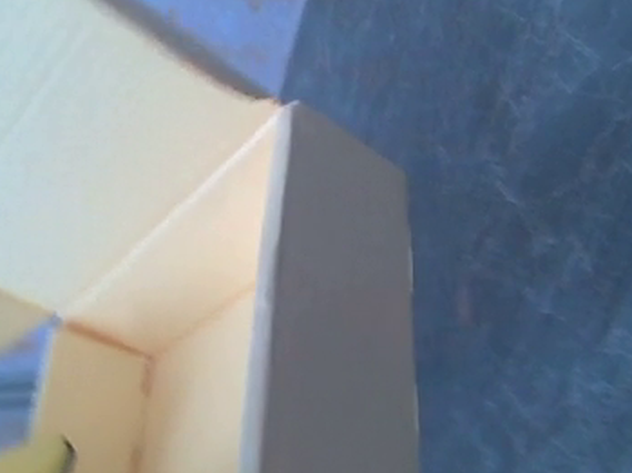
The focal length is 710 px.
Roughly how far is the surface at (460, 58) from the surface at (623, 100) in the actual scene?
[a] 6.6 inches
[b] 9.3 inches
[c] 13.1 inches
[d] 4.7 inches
d
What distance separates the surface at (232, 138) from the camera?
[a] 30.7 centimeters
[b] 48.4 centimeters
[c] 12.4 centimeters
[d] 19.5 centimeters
d
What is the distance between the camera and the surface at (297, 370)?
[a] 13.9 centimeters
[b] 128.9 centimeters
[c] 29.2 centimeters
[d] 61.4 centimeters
a
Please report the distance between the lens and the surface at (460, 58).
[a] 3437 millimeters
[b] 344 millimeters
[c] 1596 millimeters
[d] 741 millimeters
b
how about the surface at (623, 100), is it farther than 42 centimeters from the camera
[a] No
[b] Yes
a
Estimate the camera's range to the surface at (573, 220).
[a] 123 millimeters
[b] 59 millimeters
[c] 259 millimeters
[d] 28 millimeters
c
